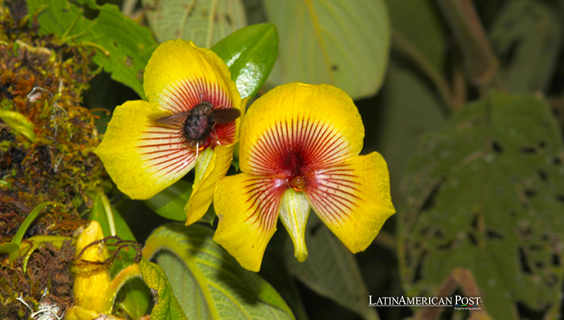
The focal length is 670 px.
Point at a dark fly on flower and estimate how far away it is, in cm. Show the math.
Position in the image: (201, 121)
Endpoints: (159, 121), (240, 113)
Apparent size = √((240 - 159)² + (121 - 113)²) = 81 px
Actual size ≈ 1.4 cm
Depth = focal length · actual size / apparent size = 670 · 1.4 / 81 = 11.6 cm
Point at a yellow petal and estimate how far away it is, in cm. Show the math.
Position in the image: (300, 128)
Endpoints: (241, 141), (359, 116)
Apparent size = √((359 - 241)² + (141 - 116)²) = 121 px
Actual size ≈ 2.0 cm
Depth = focal length · actual size / apparent size = 670 · 2.0 / 121 = 11.1 cm
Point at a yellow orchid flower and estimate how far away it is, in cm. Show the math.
Position in the image: (302, 175)
Endpoints: (227, 250), (360, 116)
Apparent size = √((360 - 227)² + (250 - 116)²) = 189 px
Actual size ≈ 3.1 cm
Depth = focal length · actual size / apparent size = 670 · 3.1 / 189 = 11.0 cm
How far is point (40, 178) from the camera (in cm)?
12.1
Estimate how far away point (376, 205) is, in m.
0.109
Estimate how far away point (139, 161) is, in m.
0.113
